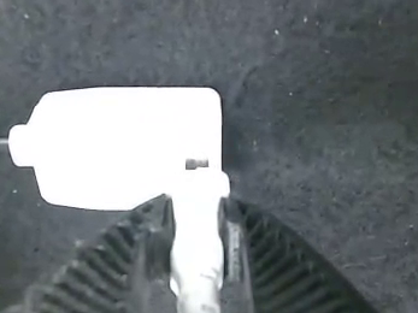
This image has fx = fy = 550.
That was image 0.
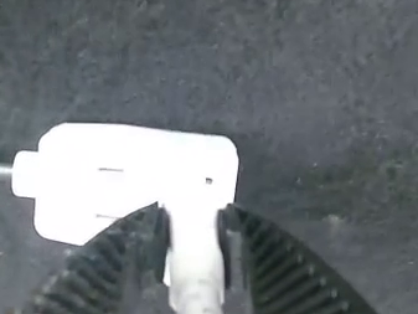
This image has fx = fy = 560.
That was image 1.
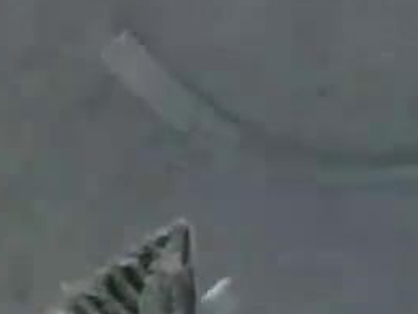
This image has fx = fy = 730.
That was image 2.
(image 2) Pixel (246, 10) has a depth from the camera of 10 inches.
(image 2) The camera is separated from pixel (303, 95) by 10 inches.
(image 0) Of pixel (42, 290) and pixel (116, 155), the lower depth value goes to pixel (42, 290).
